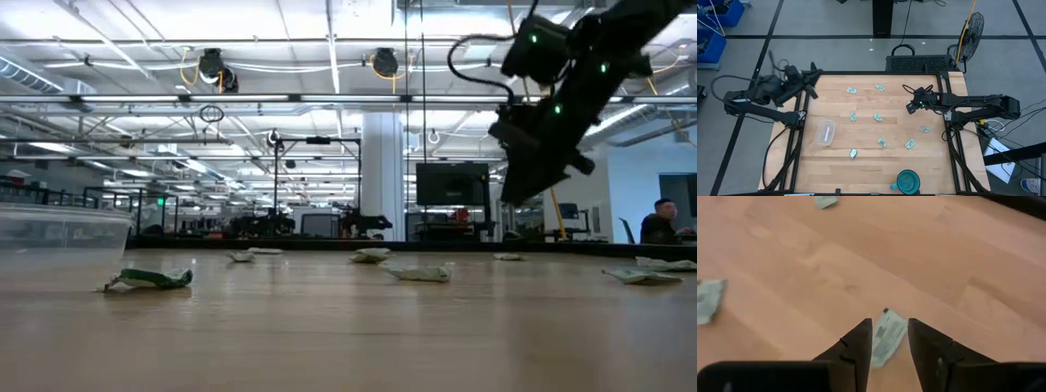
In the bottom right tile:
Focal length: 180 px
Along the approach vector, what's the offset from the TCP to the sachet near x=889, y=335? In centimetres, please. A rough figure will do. Approx. 6 cm.
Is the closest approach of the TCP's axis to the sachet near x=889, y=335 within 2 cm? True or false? false
